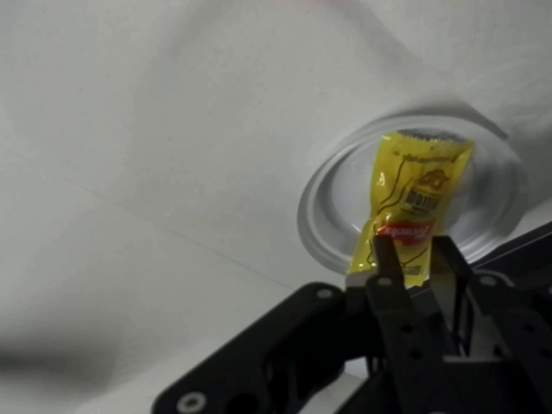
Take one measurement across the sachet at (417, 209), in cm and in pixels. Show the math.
Real size ~ 3.3 cm
Opposite edges: (369, 197), (445, 216)
Apparent size = sqrt((445 - 369)**2 + (216 - 197)**2) = 78 px
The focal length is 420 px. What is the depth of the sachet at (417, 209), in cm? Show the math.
Depth = focal length * real size / apparent size = 420 * 3.3 / 78 = 17.8 cm
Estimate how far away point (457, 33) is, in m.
0.13
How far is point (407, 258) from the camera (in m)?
0.18
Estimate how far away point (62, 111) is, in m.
0.14
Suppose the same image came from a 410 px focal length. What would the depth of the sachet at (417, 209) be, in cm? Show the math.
Depth = focal length * real size / apparent size = 410 * 3.3 / 78 = 17.3 cm
